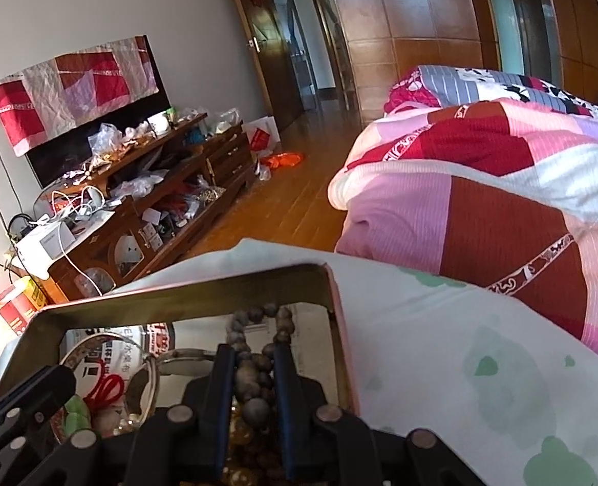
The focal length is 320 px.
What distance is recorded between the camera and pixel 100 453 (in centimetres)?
5.1

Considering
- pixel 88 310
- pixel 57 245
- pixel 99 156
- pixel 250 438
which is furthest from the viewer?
pixel 99 156

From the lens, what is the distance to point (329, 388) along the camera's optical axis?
5.47 inches

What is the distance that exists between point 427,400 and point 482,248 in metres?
0.221

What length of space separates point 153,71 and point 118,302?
175.8 centimetres

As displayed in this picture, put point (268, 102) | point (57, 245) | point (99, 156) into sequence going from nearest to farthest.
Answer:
1. point (57, 245)
2. point (99, 156)
3. point (268, 102)

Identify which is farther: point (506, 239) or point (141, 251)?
point (141, 251)

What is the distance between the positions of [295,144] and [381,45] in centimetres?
119.3

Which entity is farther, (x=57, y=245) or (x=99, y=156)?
(x=99, y=156)

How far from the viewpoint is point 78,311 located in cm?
16.2

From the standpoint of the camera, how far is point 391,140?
0.668 m

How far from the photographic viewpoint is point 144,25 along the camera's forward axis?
1.446 m

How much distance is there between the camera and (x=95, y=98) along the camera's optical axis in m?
1.121

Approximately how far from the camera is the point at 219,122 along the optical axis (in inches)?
63.49

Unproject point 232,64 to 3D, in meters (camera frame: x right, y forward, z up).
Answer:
(-0.492, 2.298, 1.516)

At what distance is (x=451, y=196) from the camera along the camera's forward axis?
329 millimetres

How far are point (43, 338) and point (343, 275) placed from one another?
8.41 inches

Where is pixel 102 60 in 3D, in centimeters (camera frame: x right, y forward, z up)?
(-89.5, 111.6, 93.4)

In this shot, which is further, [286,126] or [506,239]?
[286,126]

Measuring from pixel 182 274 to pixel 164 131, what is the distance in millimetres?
1255

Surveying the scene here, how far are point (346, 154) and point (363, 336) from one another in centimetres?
219.4

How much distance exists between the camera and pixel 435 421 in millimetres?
116

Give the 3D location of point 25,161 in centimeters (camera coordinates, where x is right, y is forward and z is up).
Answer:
(-114.5, 93.7, 40.1)
